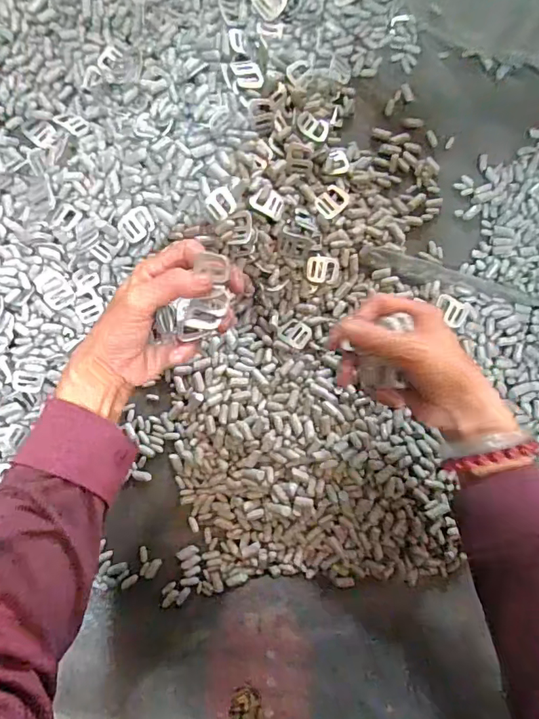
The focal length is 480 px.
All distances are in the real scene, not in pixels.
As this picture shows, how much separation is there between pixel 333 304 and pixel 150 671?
396 mm

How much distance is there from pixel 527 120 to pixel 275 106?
0.276 meters

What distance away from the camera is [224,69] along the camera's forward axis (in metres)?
0.440

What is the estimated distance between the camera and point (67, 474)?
1.015 ft

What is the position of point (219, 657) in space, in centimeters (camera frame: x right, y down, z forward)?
(-4.7, 28.1, 45.1)

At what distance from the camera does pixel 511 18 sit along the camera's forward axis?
0.463 metres

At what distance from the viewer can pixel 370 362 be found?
0.362 m

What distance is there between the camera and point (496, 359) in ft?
1.565

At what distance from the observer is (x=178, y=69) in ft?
1.522

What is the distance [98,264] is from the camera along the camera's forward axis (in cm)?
46.4

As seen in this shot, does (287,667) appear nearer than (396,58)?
Yes

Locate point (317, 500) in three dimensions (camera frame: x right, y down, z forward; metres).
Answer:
(0.045, 0.133, 0.449)

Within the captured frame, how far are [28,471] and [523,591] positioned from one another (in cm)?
32.2

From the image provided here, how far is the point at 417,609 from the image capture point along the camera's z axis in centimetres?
47.4

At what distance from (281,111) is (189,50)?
0.110 m

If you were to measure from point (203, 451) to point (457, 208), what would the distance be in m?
0.366

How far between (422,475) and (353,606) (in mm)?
146

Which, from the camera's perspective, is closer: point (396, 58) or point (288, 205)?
point (288, 205)

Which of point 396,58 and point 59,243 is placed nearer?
point 59,243

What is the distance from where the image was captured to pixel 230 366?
0.482m

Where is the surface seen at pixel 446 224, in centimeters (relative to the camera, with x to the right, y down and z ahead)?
(19.0, -14.5, 51.1)
